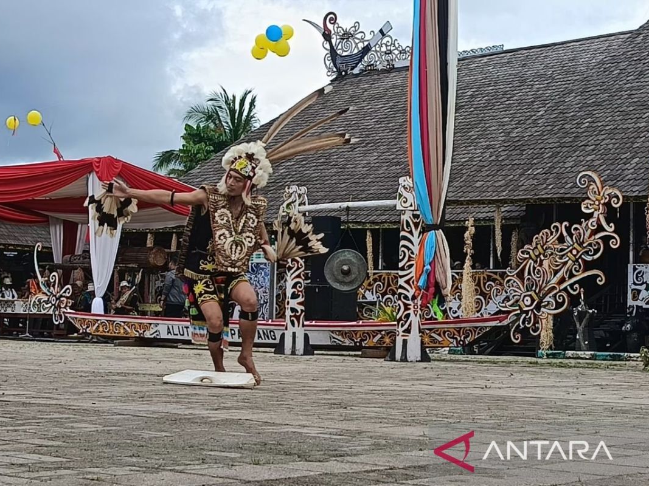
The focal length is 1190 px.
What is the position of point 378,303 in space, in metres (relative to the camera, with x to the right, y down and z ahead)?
(1.05, 1.18, 23.12)

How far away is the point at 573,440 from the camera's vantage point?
18.1 feet

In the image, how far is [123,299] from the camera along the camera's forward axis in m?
23.5

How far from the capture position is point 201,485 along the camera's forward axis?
13.2 ft

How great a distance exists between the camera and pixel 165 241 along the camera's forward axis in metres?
29.0

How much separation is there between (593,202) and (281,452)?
11337 mm

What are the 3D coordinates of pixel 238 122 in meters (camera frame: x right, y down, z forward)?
(-3.58, -5.04, 49.48)

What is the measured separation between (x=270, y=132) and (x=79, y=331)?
11483 mm

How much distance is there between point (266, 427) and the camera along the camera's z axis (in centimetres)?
593

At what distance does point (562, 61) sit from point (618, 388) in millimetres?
17645

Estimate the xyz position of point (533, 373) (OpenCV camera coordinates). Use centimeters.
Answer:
(222, 139, 1262)

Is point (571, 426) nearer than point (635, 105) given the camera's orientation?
Yes

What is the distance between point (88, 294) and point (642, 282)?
11104 mm

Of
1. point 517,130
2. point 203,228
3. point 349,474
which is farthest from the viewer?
point 517,130

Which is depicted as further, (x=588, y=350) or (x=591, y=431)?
(x=588, y=350)

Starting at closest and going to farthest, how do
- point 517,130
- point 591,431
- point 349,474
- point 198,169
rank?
point 349,474, point 591,431, point 517,130, point 198,169

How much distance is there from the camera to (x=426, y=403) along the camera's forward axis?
7762mm

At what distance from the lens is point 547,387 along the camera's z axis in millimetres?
10012

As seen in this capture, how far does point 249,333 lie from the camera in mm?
9215

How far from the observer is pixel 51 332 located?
23.5 meters

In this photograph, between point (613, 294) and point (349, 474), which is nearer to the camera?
point (349, 474)

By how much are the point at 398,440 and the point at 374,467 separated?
952 mm

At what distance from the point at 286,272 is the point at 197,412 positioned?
10.6 meters
